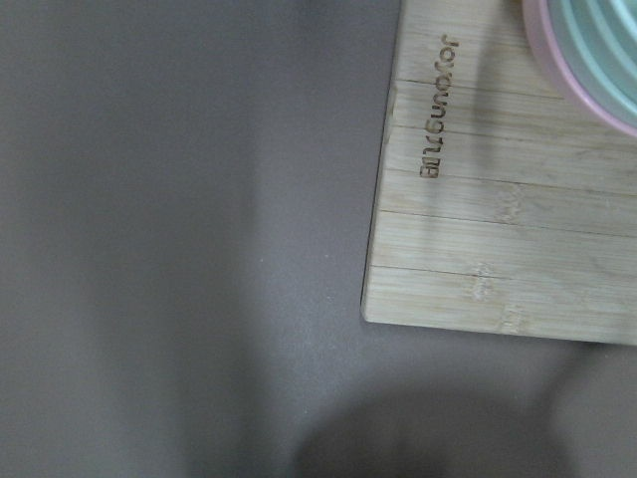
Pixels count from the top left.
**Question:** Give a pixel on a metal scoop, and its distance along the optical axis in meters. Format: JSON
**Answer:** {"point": null, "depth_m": null}

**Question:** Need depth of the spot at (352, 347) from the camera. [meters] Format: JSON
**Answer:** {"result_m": 0.284}

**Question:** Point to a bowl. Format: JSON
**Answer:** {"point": [597, 59]}

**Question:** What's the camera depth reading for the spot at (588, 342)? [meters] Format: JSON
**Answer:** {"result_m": 0.287}

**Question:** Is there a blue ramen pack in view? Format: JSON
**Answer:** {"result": false}

